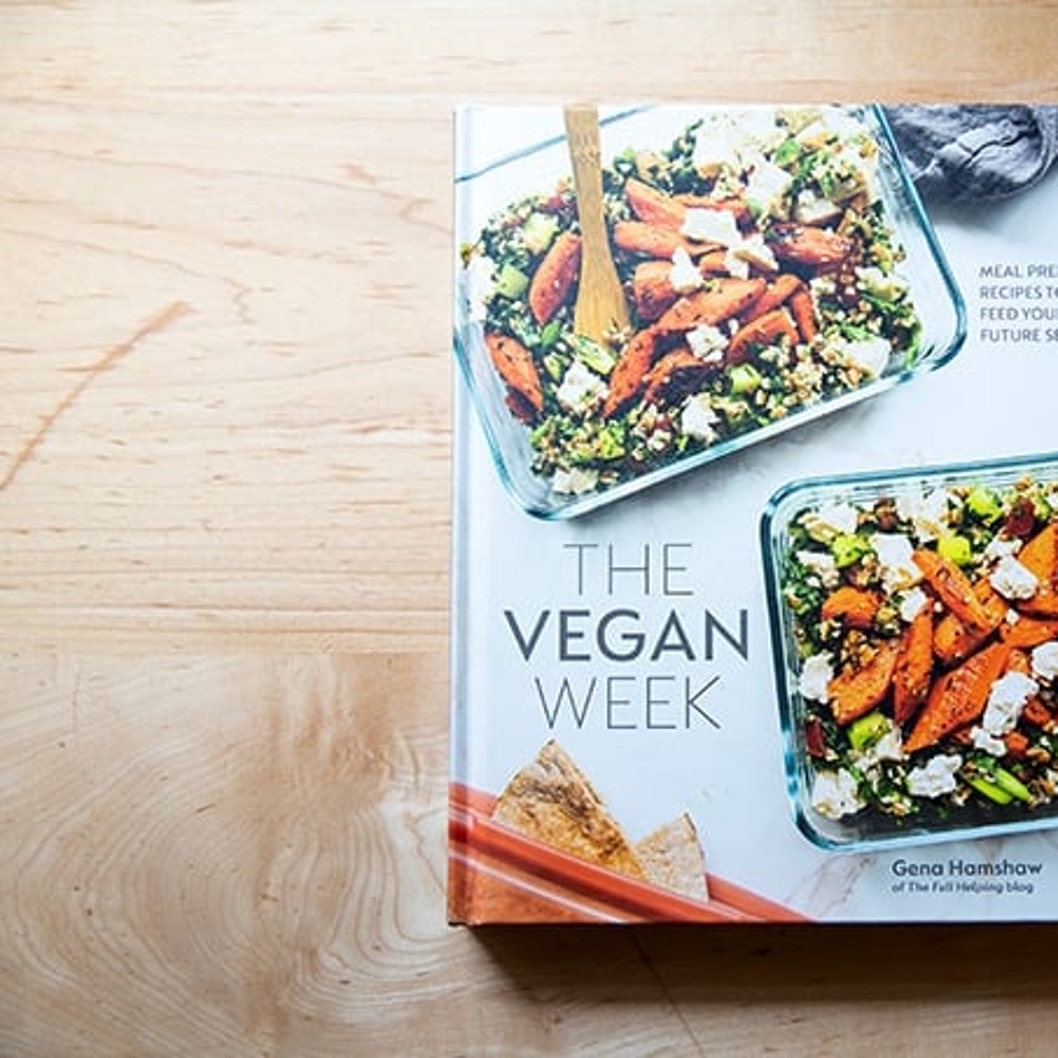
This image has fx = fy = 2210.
distance from camera to the cookbook:
65.3 cm
